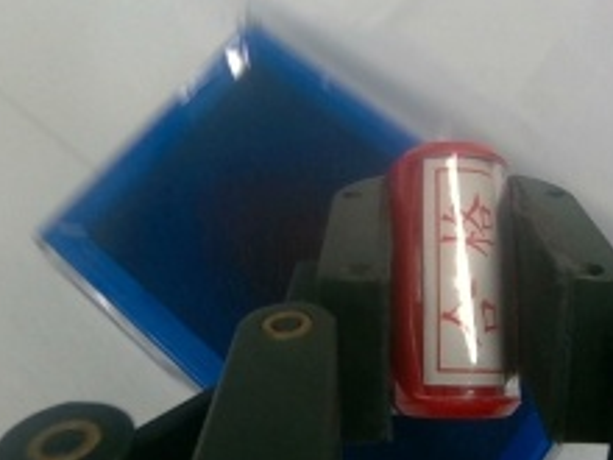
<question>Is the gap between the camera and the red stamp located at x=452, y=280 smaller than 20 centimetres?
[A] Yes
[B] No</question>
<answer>[A]</answer>
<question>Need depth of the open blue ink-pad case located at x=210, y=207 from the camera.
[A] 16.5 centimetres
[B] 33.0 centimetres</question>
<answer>[A]</answer>
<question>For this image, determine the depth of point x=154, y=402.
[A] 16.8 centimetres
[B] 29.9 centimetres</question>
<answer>[A]</answer>
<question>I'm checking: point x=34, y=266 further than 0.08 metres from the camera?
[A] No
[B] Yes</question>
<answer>[B]</answer>
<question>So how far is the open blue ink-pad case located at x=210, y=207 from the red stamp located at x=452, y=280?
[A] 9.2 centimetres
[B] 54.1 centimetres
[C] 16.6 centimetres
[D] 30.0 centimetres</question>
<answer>[A]</answer>
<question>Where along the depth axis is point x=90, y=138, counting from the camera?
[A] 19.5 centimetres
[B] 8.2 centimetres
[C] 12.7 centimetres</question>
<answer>[A]</answer>
